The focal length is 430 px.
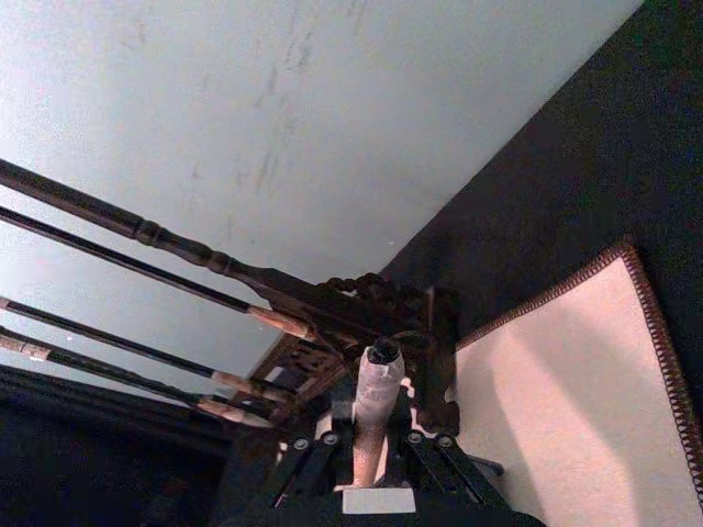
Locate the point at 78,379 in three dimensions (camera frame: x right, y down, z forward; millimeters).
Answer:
(-616, 263, 977)

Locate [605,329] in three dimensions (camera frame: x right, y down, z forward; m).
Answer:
(0.111, 0.028, 0.185)

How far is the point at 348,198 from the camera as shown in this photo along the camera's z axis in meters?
0.415

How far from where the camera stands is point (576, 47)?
0.905 feet

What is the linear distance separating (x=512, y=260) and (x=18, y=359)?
1.071 meters

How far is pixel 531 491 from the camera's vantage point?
0.190m

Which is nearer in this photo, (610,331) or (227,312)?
(610,331)

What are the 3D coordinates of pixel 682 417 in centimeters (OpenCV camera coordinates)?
(11.2, 5.2, 14.4)

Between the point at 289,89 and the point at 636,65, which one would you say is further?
the point at 289,89

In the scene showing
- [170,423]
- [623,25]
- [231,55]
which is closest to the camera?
[623,25]

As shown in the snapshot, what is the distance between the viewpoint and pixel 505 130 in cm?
33.1

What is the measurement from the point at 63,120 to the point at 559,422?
0.449 metres

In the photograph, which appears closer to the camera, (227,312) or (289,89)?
(289,89)

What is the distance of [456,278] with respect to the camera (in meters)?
0.325

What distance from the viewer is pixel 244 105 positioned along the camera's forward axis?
349 millimetres

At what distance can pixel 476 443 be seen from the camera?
23.6 centimetres

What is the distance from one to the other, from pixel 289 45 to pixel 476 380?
0.844 feet

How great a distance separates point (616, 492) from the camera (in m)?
0.156

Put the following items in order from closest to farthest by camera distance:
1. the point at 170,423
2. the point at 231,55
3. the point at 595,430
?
the point at 595,430, the point at 231,55, the point at 170,423

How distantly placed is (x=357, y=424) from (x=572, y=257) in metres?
0.149

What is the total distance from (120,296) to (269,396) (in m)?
0.403

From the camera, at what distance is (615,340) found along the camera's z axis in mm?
179
